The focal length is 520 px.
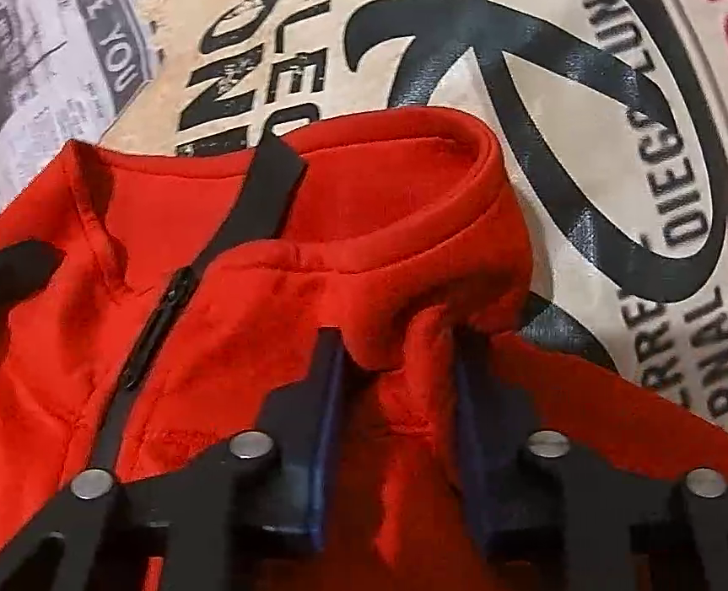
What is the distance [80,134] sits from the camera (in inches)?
8.63

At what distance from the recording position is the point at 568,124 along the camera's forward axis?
0.383 ft

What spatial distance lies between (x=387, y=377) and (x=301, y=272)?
30 millimetres

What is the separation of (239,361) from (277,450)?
40mm

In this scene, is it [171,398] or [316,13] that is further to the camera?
[316,13]

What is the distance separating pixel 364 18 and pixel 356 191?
5.7 cm

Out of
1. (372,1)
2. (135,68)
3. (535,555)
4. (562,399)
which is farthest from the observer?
(135,68)

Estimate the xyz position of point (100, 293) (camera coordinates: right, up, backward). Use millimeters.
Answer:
(-88, -2, -158)

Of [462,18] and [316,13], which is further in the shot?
[316,13]

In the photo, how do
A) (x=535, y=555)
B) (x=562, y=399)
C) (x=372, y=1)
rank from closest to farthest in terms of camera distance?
(x=535, y=555) < (x=562, y=399) < (x=372, y=1)

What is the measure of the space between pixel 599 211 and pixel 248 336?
0.090m

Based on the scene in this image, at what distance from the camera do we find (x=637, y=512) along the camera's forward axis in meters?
0.065

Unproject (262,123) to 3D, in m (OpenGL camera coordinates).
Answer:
(-0.032, 0.053, -0.154)

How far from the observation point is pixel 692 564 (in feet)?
0.182

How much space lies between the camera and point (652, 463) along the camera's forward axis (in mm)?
92

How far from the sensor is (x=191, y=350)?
0.122 metres

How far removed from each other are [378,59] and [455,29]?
0.023 meters

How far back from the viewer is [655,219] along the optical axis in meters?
0.114

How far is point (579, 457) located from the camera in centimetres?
7.5

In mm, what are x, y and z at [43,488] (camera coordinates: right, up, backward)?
(-100, -64, -133)

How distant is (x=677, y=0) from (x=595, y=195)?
63 mm

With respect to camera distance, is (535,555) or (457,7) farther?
(457,7)

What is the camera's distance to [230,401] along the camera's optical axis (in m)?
0.115
